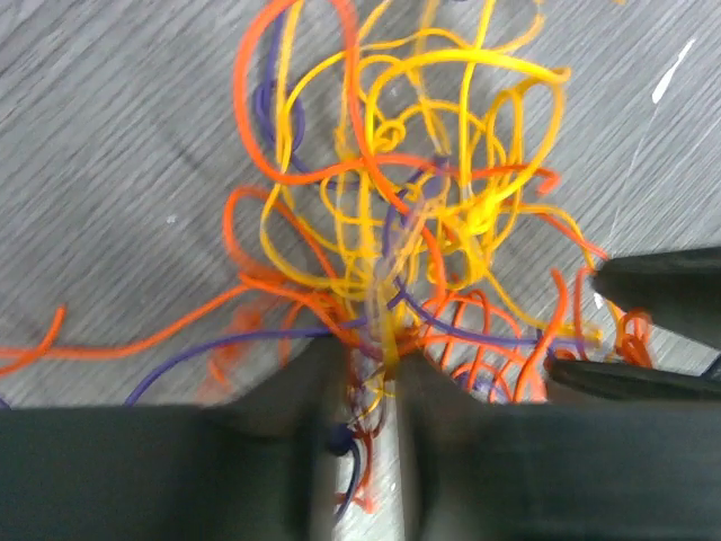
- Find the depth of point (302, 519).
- Approx. 6.4 centimetres.
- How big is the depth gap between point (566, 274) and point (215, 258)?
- Approx. 5.2 centimetres.
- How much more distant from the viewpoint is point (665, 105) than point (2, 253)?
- Approx. 6.5 centimetres.
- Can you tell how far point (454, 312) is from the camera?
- Approx. 16.5 centimetres.
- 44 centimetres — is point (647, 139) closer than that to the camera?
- Yes.
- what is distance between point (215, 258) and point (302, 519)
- Approx. 8.3 centimetres.
